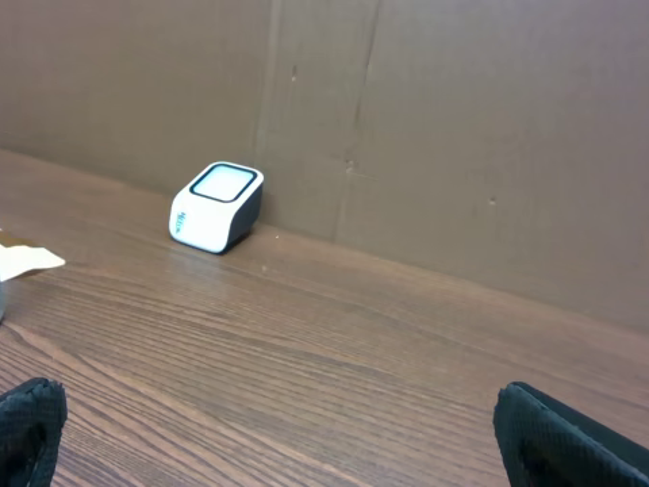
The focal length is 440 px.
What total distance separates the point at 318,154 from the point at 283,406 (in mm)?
386

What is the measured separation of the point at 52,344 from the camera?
361 millimetres

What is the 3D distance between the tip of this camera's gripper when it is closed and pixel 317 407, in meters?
0.280

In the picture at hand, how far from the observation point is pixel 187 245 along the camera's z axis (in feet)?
1.891

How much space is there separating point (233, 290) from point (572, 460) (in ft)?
1.462

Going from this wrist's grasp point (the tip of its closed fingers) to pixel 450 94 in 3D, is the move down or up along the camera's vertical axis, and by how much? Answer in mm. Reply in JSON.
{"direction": "up", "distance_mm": 219}

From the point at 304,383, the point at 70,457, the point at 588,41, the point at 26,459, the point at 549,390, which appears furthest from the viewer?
the point at 588,41

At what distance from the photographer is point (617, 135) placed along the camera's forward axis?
515 mm

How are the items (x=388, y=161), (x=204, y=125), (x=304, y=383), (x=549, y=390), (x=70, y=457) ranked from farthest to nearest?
(x=204, y=125)
(x=388, y=161)
(x=549, y=390)
(x=304, y=383)
(x=70, y=457)

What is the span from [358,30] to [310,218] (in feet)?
0.877

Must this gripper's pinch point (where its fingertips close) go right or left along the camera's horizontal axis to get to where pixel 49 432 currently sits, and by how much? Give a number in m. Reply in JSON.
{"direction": "left", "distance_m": 0.047}

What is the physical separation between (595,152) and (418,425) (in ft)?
1.255

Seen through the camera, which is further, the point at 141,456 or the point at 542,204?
the point at 542,204

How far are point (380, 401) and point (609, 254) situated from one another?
368 millimetres

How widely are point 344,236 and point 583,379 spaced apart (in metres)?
0.342

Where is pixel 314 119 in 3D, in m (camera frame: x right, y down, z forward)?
(-0.015, -0.175, 0.621)

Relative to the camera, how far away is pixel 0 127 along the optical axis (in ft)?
2.854

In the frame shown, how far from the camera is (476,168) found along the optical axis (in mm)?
574

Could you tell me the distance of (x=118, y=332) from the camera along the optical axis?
0.392 meters

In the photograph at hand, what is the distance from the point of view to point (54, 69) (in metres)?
0.759

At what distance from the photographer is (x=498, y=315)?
55.3 cm

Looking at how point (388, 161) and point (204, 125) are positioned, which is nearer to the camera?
point (388, 161)

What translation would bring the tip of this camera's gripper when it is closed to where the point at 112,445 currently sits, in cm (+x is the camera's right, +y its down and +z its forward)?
(-13.6, 10.3, 19.2)

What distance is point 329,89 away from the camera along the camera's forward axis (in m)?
0.600

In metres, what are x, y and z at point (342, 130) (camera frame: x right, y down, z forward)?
(0.024, -0.157, 0.613)

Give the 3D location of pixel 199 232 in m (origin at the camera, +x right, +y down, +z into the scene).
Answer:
(-0.163, -0.015, 0.559)
